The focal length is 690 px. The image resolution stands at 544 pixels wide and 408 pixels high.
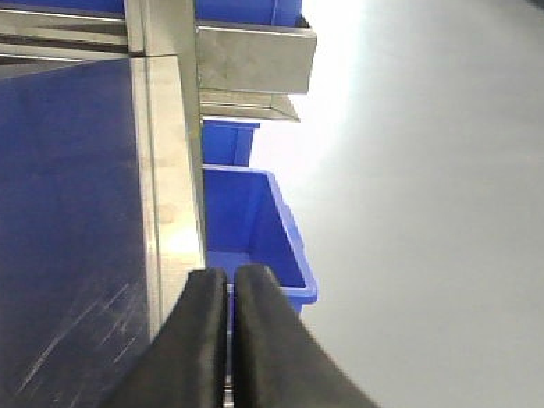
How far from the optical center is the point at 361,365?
141.2 cm

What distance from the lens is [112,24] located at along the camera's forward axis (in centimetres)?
67.0

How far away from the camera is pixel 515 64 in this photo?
8.957ft

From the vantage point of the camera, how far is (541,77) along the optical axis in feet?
8.618

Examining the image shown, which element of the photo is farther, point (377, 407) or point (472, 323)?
point (472, 323)

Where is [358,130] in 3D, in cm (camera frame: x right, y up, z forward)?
(28.1, 24.1, 225.9)

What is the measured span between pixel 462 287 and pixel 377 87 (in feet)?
3.675

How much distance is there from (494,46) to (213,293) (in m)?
3.007

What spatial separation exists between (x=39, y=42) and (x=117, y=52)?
3.14 inches

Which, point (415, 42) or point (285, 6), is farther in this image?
point (415, 42)

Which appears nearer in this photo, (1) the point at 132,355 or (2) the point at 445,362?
(1) the point at 132,355

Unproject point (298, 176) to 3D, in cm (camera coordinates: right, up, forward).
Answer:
(7.7, 8.1, 200.7)

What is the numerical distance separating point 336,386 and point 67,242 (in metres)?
0.338

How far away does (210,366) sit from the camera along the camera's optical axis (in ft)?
0.284

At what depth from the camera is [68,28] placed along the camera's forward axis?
663mm

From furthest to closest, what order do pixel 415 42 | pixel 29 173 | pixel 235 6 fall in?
pixel 415 42
pixel 235 6
pixel 29 173

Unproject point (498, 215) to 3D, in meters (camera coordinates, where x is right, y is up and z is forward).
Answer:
(0.588, -0.026, 1.859)

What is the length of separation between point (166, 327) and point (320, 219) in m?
1.742

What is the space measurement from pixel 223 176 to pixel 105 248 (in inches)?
35.81

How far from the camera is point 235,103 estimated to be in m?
0.776

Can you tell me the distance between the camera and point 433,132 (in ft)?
7.368

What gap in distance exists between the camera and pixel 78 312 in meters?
0.348

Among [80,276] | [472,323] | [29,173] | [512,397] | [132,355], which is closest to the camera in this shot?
[132,355]
